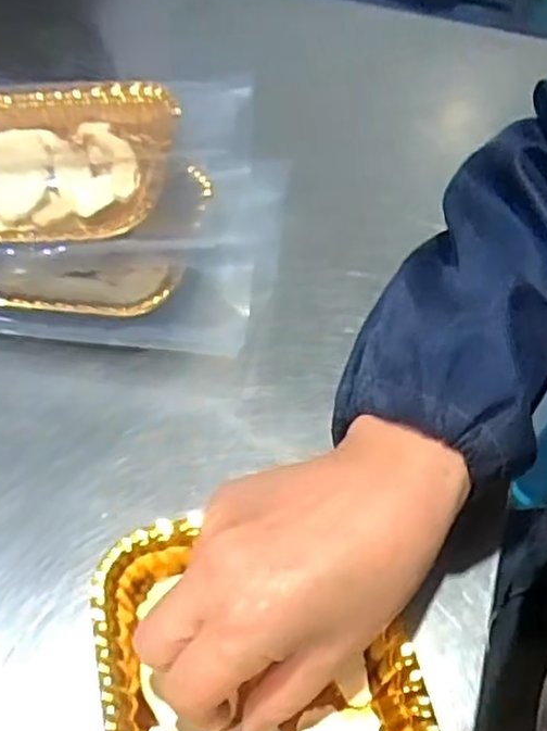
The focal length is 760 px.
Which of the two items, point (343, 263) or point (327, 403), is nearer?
point (327, 403)

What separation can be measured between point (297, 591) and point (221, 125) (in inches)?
12.49

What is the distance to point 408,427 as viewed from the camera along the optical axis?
28.2 centimetres

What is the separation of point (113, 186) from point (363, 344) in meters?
0.187

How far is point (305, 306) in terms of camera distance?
1.462ft

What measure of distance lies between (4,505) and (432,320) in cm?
22.6

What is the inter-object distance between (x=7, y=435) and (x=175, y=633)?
190mm

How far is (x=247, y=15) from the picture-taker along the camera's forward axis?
2.801 feet

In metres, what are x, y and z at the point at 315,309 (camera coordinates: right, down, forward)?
(0.025, -0.031, 0.446)

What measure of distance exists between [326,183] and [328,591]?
0.326m

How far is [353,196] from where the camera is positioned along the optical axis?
50.5cm

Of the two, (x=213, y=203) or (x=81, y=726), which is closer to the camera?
(x=81, y=726)

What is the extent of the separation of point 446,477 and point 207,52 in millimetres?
747

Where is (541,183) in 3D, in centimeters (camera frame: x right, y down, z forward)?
(11.5, -7.7, 32.8)

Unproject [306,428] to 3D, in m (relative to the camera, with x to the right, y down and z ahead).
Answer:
(0.018, 0.033, 0.394)

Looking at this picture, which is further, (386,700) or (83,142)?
(83,142)

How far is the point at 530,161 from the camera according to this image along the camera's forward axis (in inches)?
12.91

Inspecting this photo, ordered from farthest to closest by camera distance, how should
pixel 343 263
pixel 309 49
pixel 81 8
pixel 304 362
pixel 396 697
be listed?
1. pixel 309 49
2. pixel 81 8
3. pixel 343 263
4. pixel 304 362
5. pixel 396 697

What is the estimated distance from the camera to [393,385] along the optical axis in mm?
290

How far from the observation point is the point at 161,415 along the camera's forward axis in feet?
1.330

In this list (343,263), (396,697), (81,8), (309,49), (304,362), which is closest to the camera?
(396,697)

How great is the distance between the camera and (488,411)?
271mm

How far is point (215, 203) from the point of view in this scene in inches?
17.79
